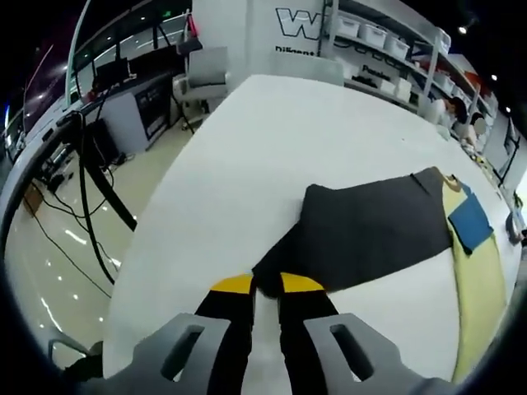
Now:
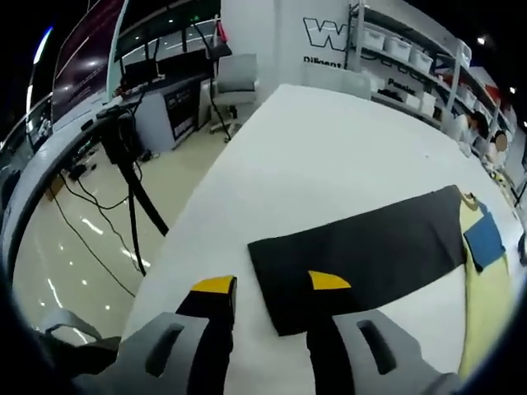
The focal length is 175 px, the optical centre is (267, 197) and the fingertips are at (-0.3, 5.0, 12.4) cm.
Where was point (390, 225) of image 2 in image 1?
[370, 207]
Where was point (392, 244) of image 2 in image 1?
[373, 229]
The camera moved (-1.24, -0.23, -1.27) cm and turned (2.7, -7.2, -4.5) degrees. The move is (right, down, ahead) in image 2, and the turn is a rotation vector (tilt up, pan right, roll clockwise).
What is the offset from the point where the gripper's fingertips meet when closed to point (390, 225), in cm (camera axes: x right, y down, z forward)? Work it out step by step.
Same point in image 1: (370, 207)
Lens distortion: too large to triangulate
Depth by eye ≈ 17.1 cm
Right of the camera ≈ 14.9 cm
Down from the camera ≈ 3.4 cm
Offset = (right, down, depth) - fingertips = (14.9, 3.4, 17.1) - (-0.3, 5.0, 12.4) = (15.2, -1.6, 4.7) cm
Between the fingers? no
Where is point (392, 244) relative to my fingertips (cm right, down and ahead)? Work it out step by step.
Same point in image 1: (373, 229)
Lens distortion: too large to triangulate
Depth by eye ≈ 15.2 cm
Right of the camera ≈ 13.9 cm
Down from the camera ≈ 5.3 cm
Offset = (right, down, depth) - fingertips = (13.9, 5.3, 15.2) - (-0.3, 5.0, 12.4) = (14.2, 0.3, 2.8) cm
Between the fingers? no
